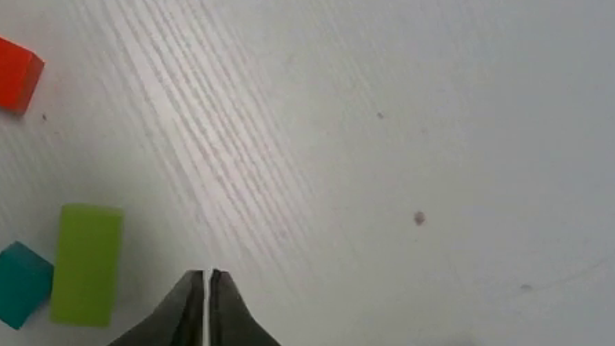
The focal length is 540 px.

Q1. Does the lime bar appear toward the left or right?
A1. left

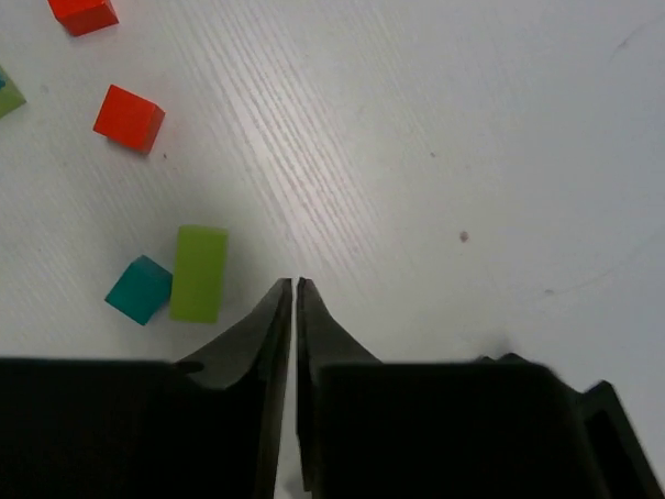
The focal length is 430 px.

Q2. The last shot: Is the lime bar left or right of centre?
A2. left

